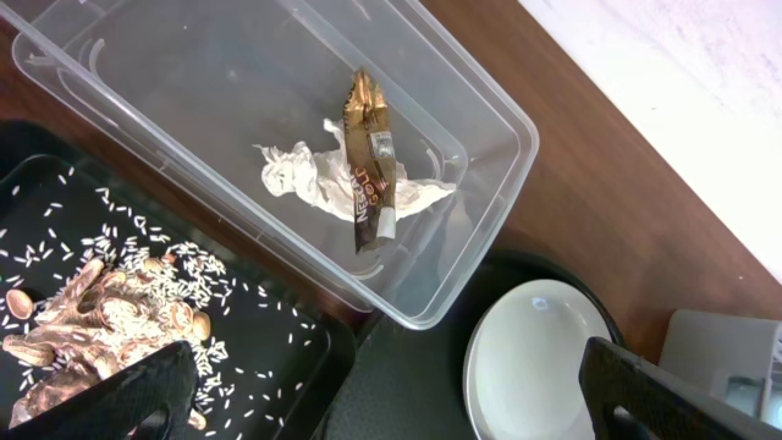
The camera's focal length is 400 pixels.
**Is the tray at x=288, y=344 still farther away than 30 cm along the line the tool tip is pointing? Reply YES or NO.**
NO

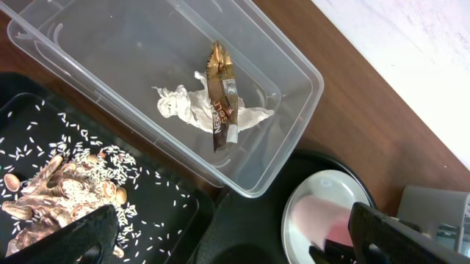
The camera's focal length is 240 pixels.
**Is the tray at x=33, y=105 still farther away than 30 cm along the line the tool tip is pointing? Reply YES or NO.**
NO

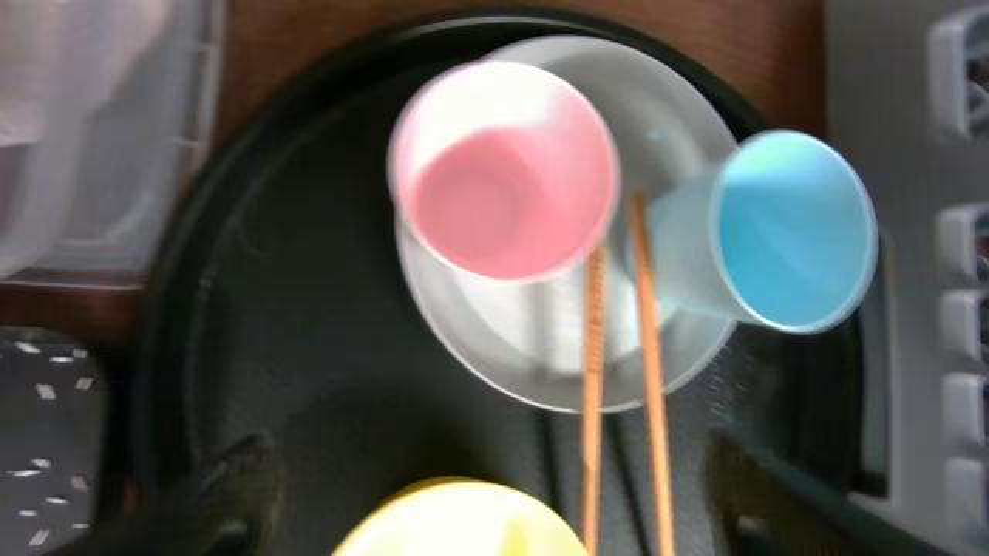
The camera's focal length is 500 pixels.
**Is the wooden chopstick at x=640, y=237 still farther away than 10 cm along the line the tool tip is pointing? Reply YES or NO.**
YES

